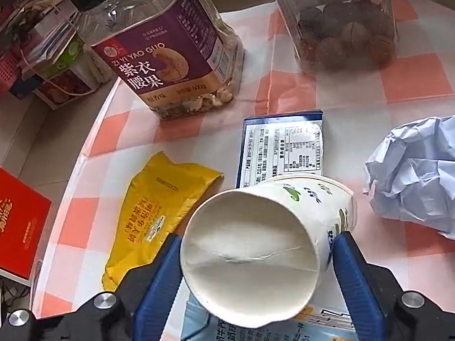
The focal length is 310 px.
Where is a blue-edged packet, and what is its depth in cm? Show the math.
Location: (281, 147)
Endpoints: (240, 153), (322, 145)
Size in pixels = √((322 - 240)² + (153 - 145)²) = 82 px
Physical size ≈ 5.6 cm
Depth = focal length · physical size / size in pixels = 310 · 5.6 / 82 = 21.2 cm
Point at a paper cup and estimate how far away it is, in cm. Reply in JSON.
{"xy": [266, 248], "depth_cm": 11.0}
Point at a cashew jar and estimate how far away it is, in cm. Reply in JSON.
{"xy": [160, 36], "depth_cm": 21.1}
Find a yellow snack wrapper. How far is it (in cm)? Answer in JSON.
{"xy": [155, 218], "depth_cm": 23.8}
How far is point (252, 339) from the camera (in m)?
0.118
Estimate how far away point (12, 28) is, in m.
0.768
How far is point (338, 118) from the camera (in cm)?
23.0
